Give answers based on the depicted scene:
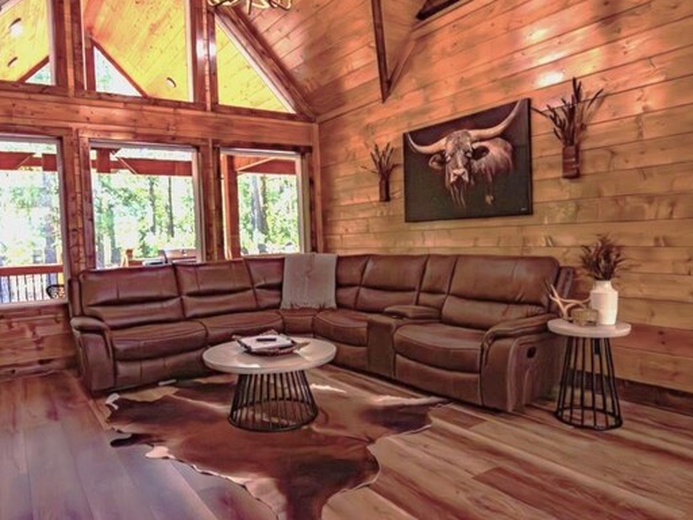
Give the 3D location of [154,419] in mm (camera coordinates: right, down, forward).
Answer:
(-1246, 1034, 3144)

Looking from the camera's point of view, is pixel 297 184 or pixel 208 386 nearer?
pixel 208 386

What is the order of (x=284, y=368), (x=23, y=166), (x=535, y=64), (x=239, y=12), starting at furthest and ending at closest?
(x=239, y=12) → (x=23, y=166) → (x=535, y=64) → (x=284, y=368)

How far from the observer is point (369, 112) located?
5380mm

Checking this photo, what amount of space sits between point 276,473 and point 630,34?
337cm

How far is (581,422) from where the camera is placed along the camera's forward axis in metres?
2.96

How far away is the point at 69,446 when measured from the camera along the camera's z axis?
9.01 feet

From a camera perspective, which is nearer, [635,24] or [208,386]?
[635,24]

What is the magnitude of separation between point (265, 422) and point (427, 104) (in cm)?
321

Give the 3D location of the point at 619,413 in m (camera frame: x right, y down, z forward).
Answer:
(1.61, 0.91, 3.01)

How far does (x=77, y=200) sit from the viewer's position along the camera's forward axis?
4615 mm

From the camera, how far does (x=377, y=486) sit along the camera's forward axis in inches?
88.8

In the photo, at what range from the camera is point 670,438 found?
2.72 m

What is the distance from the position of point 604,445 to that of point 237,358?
2.07 metres

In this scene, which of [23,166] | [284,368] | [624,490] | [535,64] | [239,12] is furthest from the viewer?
[239,12]

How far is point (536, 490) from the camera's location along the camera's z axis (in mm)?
2199

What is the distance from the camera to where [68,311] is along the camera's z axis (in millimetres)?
4562

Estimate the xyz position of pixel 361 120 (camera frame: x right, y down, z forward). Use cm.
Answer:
(16, -153, 550)

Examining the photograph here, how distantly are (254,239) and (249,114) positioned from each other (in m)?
1.45

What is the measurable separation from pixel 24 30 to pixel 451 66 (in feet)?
13.0

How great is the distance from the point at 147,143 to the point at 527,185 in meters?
3.70

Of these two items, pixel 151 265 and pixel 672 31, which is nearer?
pixel 672 31

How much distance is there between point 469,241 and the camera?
4400mm
